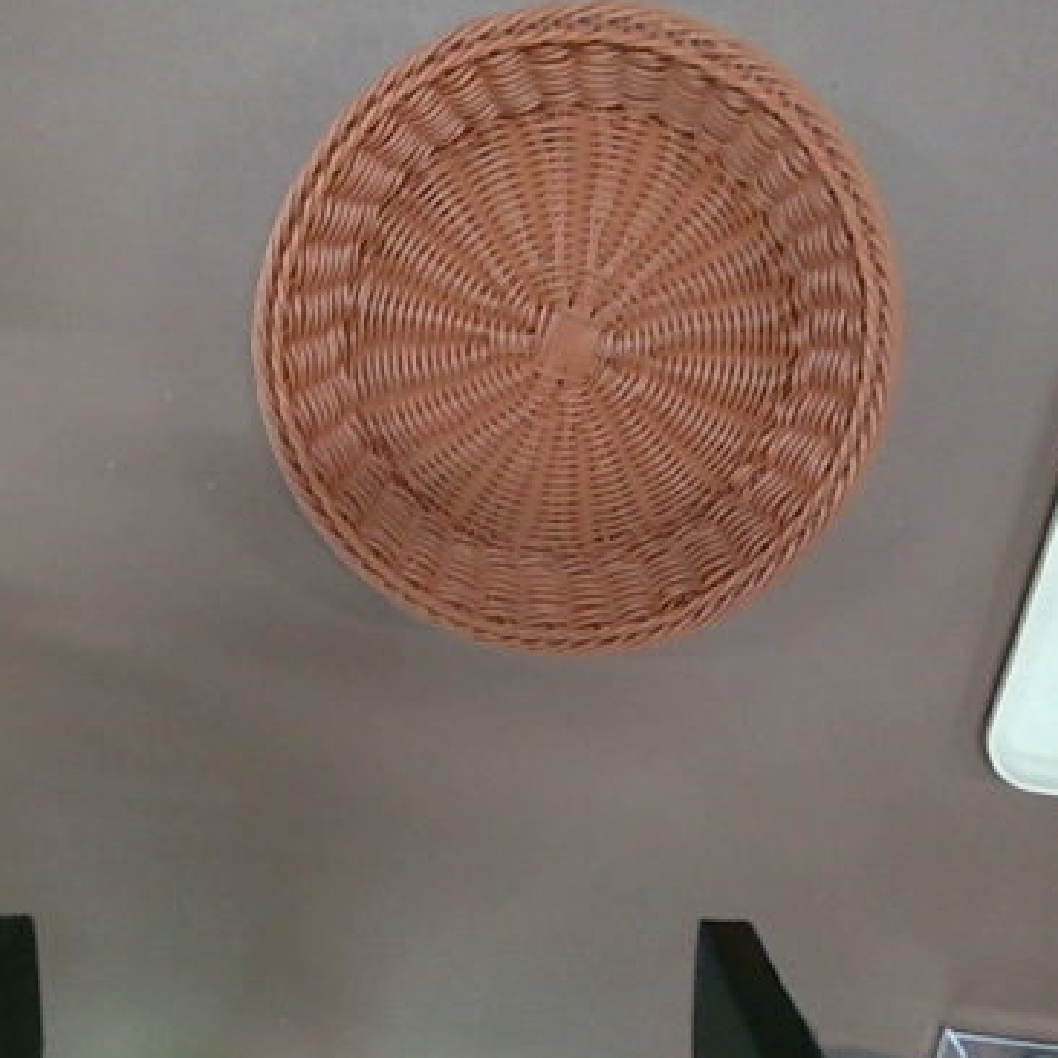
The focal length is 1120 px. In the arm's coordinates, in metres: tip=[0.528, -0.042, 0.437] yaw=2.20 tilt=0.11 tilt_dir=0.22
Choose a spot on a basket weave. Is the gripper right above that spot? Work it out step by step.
Basket weave: pixel (576, 345)
Where the gripper would land: (466, 461)
Error right in the image ≈ 0.055 m
Error up in the image ≈ 0.057 m
Image right, in the arm's axes = (cos(yaw), sin(yaw)) = (cos(2.20), sin(2.20)) = (-0.589, 0.808)
Image up, in the arm's axes = (-sin(yaw), cos(yaw)) = (-0.808, -0.589)
Move = error right × image right + error up × image up = 0.055 × (-0.589, 0.808) + 0.057 × (-0.808, -0.589) = (-0.078, 0.011) m
Goal = tip + move = (0.528, -0.042) + (-0.078, 0.011) = (0.450, -0.031) m
Length of the move = √((-0.078)² + 0.011²) = 0.079 m
Lined up (within 0.02 m)? 0.079 ≥ 0.02, so no
